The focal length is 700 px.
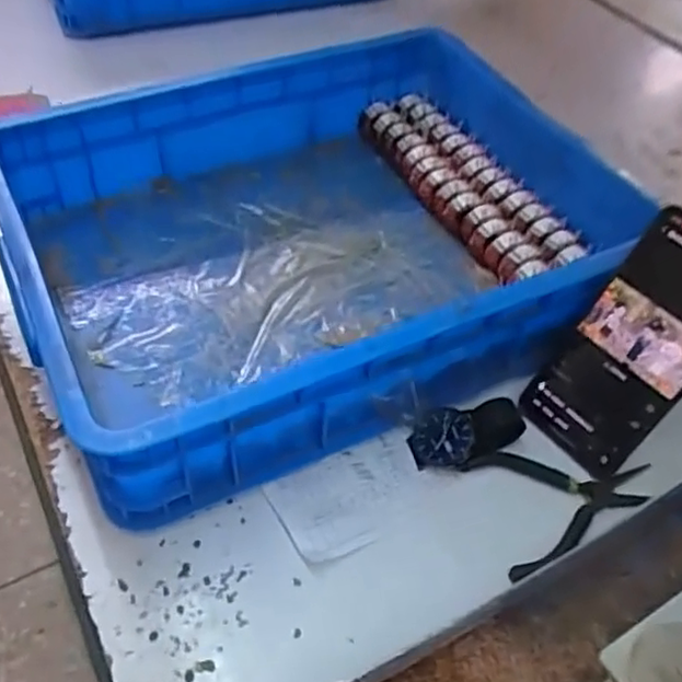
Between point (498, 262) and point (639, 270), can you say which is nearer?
point (639, 270)

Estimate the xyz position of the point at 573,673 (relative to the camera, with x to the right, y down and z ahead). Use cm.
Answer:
(12.5, 17.9, 37.7)

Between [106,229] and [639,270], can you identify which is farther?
[106,229]

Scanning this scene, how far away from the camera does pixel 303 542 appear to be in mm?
416

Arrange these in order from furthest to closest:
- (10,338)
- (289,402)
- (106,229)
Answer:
(106,229)
(10,338)
(289,402)

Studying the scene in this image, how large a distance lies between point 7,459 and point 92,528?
0.971 m

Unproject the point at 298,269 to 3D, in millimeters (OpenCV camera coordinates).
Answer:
(-35, -57, 563)

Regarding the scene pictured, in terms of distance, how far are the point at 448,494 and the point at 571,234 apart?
0.241 meters

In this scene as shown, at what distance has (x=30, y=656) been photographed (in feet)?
3.460

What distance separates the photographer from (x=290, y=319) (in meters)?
0.525

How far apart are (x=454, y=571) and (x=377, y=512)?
2.29 inches

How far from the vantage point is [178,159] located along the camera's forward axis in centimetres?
61.2

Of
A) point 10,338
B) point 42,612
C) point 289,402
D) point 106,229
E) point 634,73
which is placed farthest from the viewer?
point 42,612

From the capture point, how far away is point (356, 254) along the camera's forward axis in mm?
579

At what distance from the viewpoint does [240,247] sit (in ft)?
1.896

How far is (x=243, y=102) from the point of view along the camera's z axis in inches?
23.65

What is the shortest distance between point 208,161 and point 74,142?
0.398 feet

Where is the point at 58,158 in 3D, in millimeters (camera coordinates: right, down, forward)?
(-225, -146, 551)

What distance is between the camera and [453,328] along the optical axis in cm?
42.3

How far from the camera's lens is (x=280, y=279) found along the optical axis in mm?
558

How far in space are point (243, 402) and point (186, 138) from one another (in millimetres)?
323

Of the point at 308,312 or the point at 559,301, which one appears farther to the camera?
the point at 308,312

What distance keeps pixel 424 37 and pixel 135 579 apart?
508 millimetres
